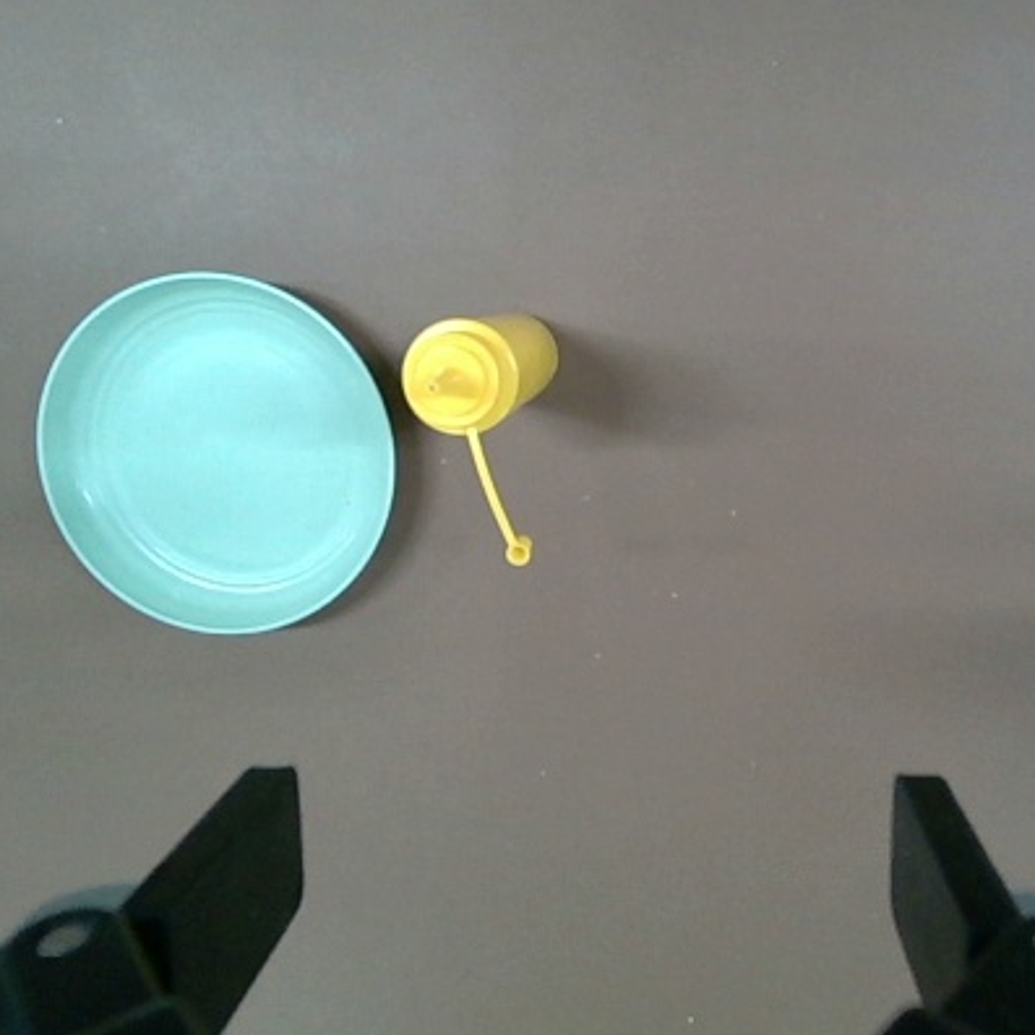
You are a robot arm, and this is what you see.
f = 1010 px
0.28 metres of clearance, enough for the mint-green plate at (x=215, y=436)?
yes

Which of these two is further from the camera: the yellow squeeze bottle at (x=470, y=371), the mint-green plate at (x=215, y=436)?
the mint-green plate

dist the yellow squeeze bottle at (x=470, y=371) to the mint-green plate at (x=215, y=436)?
0.237 metres

